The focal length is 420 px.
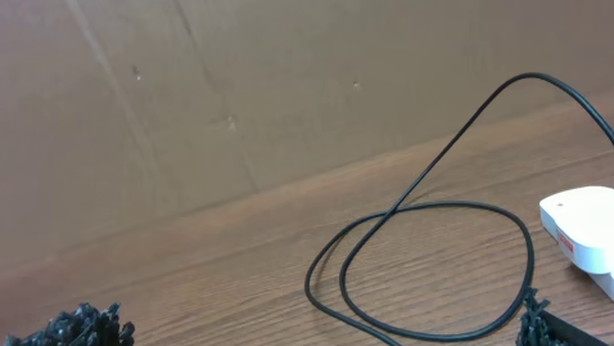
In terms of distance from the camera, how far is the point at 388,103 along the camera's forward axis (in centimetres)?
60.6

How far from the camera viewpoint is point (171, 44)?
585mm

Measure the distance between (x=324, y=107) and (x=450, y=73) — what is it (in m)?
0.185

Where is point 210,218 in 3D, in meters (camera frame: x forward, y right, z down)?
(0.647, -0.149, 0.069)

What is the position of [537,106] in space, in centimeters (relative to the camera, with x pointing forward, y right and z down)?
(59.2, 33.5, -9.7)

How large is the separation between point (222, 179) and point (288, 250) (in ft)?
0.739

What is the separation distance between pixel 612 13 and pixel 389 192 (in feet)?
1.258

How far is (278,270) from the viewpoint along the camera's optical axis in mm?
461

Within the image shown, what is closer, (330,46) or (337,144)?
(330,46)

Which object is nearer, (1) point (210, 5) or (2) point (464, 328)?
(2) point (464, 328)

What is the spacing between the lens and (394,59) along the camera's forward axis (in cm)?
58.0

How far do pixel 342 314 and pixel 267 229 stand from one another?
0.208 m

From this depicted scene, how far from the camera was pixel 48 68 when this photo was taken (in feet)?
1.991

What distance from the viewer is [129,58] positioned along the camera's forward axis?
1.954 ft

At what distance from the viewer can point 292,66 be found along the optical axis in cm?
59.0

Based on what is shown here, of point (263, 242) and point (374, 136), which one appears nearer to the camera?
point (263, 242)

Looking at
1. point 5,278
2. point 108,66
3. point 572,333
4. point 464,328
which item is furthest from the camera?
point 5,278

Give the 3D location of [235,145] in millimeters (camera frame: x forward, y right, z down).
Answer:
(644, -109, -41)

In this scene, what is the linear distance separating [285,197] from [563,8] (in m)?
0.457

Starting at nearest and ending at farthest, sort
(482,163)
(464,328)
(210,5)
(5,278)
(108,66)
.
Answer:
(464,328) → (482,163) → (210,5) → (108,66) → (5,278)

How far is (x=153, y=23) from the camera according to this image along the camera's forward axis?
0.575m

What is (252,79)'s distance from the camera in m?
0.601

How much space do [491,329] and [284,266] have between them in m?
0.230
